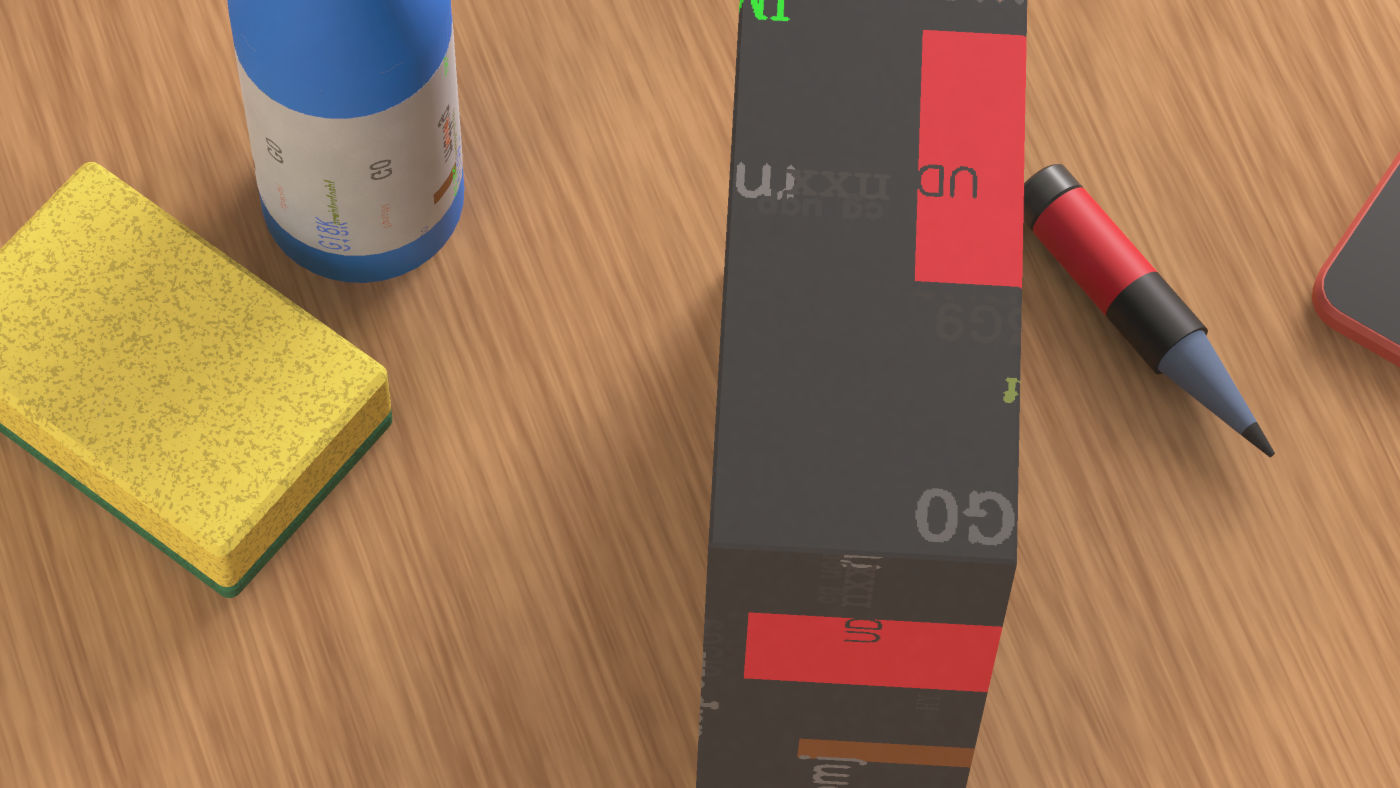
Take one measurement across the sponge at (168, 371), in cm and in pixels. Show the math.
True size: about 6.9 cm
Edge pixels: (81, 491), (245, 269)
Size in pixels = sqrt((245 - 81)^2 + (491 - 269)^2) = 276 px
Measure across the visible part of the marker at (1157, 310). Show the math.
True size: about 1.7 cm
Edge pixels: (1126, 338), (1176, 294)
Size in pixels = sqrt((1176 - 1126)^2 + (338 - 294)^2) = 67 px
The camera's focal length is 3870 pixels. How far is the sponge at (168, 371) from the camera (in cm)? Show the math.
Distance = focal length * true size / size in pixels = 3870 * 6.9 / 276 = 96.8 cm
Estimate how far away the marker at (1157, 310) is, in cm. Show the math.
Distance = focal length * true size / size in pixels = 3870 * 1.7 / 67 = 98.2 cm
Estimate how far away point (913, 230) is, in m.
0.79
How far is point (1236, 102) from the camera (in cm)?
103.2
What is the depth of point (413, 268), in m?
1.00
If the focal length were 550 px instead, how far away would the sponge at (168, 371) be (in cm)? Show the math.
Distance = focal length * true size / size in pixels = 550 * 6.9 / 276 = 13.8 cm
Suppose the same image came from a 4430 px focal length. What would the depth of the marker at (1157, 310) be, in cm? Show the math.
Distance = focal length * true size / size in pixels = 4430 * 1.7 / 67 = 112.4 cm
